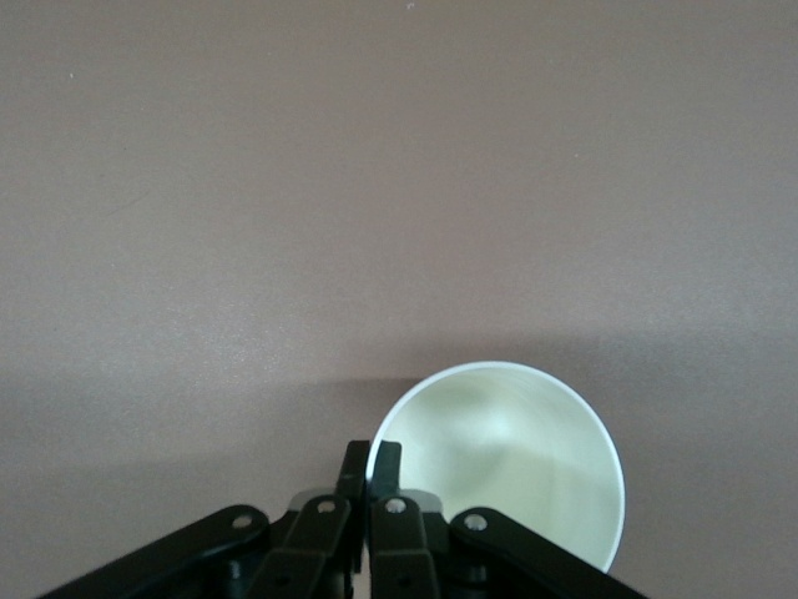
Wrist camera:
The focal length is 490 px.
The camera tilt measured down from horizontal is 83 degrees.
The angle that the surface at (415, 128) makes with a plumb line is 90 degrees.
